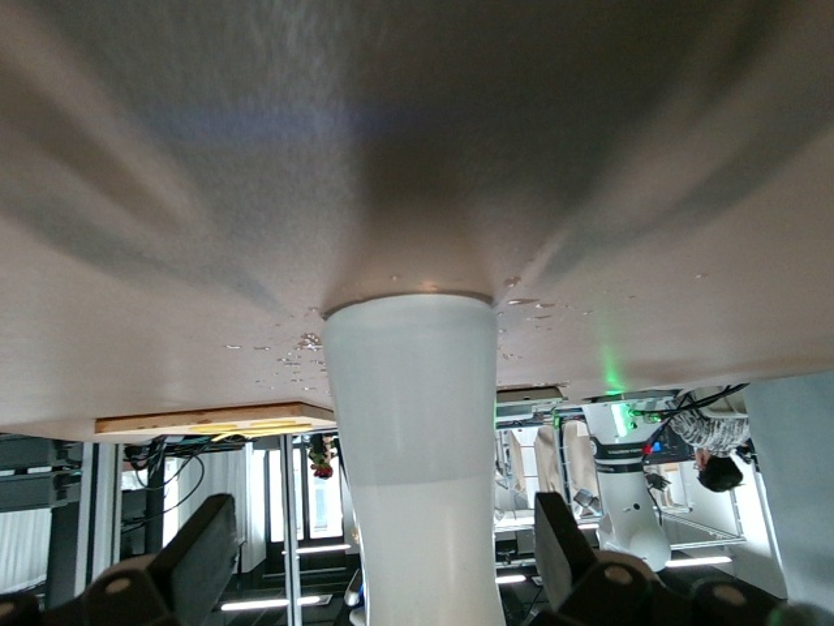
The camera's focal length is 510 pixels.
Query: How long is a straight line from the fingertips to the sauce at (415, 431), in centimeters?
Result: About 2.4 cm.
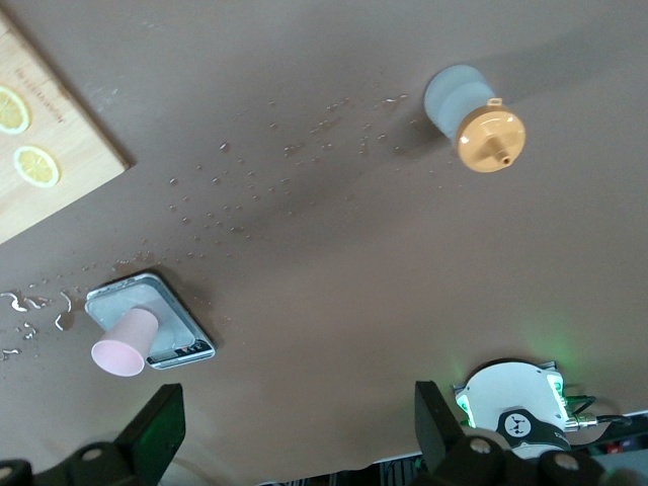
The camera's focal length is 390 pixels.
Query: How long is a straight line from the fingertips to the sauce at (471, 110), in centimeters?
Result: About 28.4 cm.
